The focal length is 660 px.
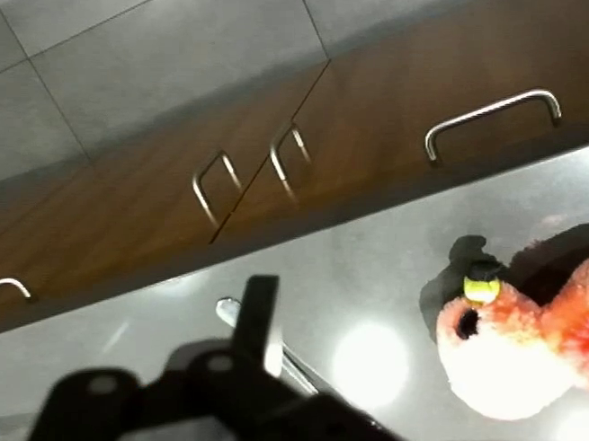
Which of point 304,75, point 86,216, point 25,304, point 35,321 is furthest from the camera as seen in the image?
point 304,75

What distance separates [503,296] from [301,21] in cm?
104.0

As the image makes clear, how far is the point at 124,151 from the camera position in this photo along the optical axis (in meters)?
1.37

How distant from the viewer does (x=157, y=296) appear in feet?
1.68

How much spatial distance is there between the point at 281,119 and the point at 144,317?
0.50 metres

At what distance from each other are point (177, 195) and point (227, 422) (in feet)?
2.47

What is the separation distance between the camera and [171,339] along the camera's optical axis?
53.1 centimetres

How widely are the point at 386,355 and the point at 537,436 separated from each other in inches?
5.54

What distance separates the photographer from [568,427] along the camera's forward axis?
49.5 cm

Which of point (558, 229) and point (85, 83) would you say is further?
point (85, 83)

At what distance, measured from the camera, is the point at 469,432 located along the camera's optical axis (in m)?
0.52

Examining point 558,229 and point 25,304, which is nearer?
point 558,229

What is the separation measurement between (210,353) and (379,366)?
40.6 cm

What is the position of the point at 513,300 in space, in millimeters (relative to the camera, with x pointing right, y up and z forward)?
(138, -51, 407)

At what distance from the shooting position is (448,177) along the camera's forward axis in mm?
437

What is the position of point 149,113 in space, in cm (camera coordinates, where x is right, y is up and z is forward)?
(-32.3, 24.0, 151.3)

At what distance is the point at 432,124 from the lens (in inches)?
24.86

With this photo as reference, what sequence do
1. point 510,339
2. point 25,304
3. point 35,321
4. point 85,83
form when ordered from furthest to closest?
1. point 85,83
2. point 25,304
3. point 35,321
4. point 510,339

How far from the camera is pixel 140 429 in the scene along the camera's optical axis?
0.11 meters

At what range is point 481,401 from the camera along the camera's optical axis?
1.417 feet

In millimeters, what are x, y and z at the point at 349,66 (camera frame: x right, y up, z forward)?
(93, 259, 1113)

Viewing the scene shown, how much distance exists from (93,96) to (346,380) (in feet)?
3.92

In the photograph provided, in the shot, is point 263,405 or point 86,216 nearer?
point 263,405
